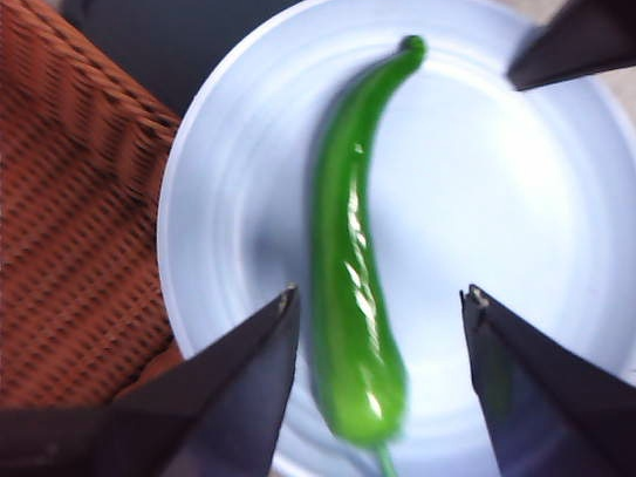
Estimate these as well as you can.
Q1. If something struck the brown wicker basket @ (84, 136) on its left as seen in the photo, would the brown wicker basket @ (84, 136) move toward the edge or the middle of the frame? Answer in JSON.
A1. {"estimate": "the middle"}

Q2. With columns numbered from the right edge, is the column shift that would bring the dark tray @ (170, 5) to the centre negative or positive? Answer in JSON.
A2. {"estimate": "negative"}

